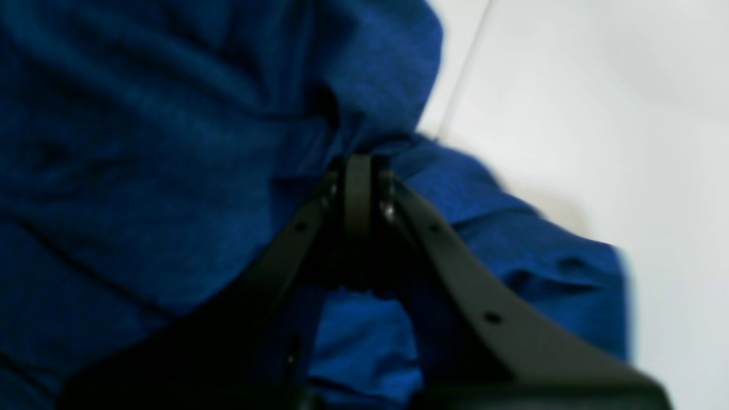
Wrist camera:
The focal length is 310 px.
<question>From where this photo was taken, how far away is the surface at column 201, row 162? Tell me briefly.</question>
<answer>0.131 meters.</answer>
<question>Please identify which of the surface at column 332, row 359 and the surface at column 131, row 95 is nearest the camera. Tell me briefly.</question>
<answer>The surface at column 131, row 95 is closer to the camera.</answer>
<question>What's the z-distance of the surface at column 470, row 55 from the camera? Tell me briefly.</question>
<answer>0.141 meters or so.</answer>
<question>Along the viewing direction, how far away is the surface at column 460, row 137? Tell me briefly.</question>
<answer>About 0.147 meters from the camera.</answer>
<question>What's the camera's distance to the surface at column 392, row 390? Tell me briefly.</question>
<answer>The surface at column 392, row 390 sits about 0.145 meters away.</answer>
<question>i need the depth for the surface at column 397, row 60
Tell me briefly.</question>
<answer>Looks like 0.126 meters.</answer>
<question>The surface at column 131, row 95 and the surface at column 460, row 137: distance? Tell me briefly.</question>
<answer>Somewhere around 0.140 meters.</answer>
